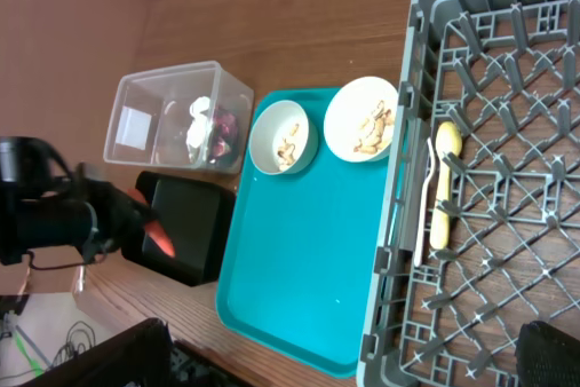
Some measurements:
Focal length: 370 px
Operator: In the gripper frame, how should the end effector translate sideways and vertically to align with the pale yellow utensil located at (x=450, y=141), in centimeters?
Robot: 12.5 right / 4.6 down
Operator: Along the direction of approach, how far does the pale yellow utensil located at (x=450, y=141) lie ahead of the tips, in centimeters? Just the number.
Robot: 36.5
